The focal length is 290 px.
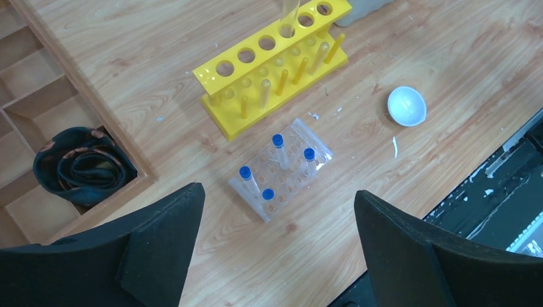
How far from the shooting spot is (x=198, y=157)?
0.412 metres

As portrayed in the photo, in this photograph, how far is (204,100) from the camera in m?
0.417

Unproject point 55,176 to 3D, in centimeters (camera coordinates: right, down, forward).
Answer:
(-25.0, 2.7, 33.1)

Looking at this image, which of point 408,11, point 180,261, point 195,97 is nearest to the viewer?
point 180,261

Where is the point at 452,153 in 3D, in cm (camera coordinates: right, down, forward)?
(29.5, -0.1, 45.3)

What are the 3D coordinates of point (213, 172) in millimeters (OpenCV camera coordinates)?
(-83, 27, 410)

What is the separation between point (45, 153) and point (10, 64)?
7.45 inches

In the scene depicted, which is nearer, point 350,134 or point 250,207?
point 250,207

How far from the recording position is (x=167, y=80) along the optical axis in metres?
0.431

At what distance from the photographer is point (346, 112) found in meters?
0.449

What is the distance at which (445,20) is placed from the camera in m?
0.506

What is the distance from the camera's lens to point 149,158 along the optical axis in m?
0.405

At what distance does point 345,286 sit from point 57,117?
46.8 centimetres

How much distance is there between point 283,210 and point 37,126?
1.175 ft

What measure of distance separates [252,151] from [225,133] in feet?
0.154

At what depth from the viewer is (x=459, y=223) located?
0.429m

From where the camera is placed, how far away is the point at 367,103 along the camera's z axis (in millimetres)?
456

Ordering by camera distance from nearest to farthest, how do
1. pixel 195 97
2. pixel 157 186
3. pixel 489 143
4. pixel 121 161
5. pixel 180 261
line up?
1. pixel 180 261
2. pixel 121 161
3. pixel 157 186
4. pixel 195 97
5. pixel 489 143

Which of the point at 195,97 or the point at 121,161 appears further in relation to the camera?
the point at 195,97

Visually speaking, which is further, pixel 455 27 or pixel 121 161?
pixel 455 27

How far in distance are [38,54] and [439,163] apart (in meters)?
0.625

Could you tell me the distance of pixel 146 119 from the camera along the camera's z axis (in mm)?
415

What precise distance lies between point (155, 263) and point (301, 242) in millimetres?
330
